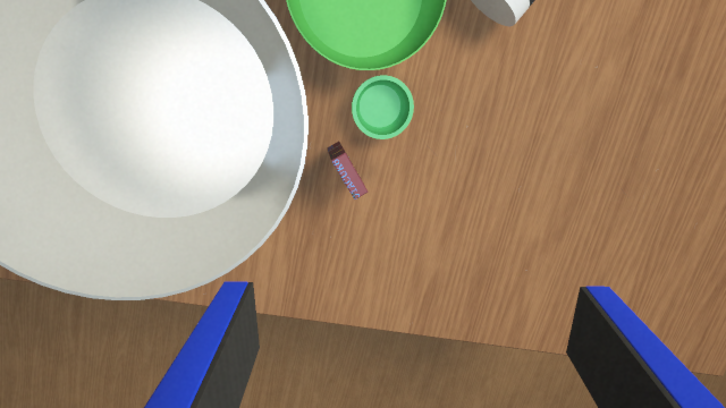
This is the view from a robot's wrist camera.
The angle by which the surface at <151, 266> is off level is 77°.
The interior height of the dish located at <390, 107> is 15 mm.
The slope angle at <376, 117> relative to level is 0°.
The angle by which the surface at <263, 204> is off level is 76°.
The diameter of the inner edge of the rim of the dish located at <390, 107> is 44 mm.
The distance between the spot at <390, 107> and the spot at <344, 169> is 81 mm.
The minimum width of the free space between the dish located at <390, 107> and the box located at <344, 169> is 20 mm.
